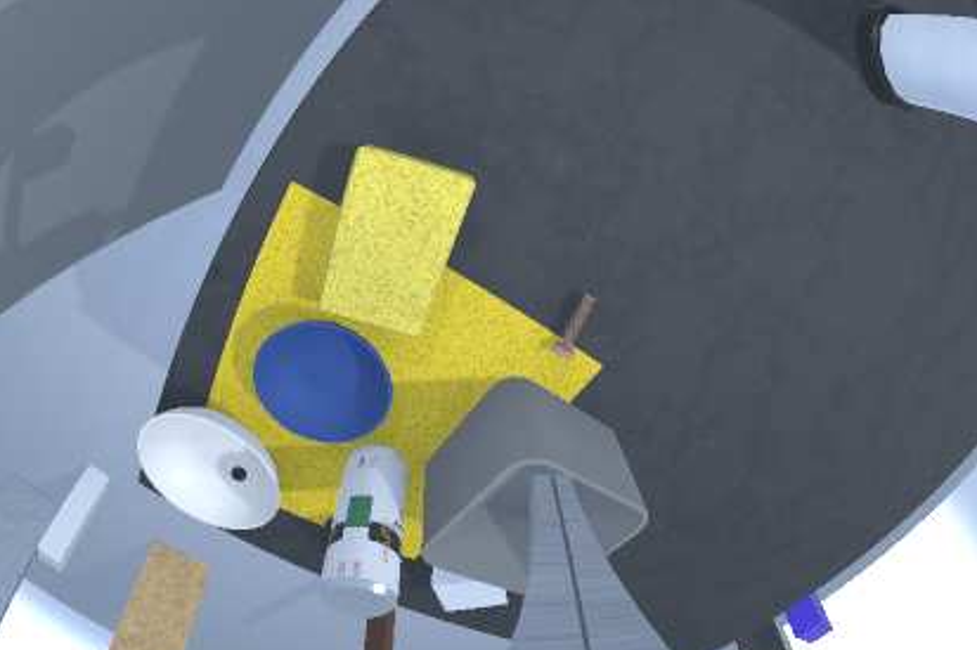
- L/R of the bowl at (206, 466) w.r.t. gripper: left
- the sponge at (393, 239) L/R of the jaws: left
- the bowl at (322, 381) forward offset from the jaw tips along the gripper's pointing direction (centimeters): 18
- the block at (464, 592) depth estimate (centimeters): 43
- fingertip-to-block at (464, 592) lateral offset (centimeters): left 3
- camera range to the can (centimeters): 28
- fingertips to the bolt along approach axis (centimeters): 18
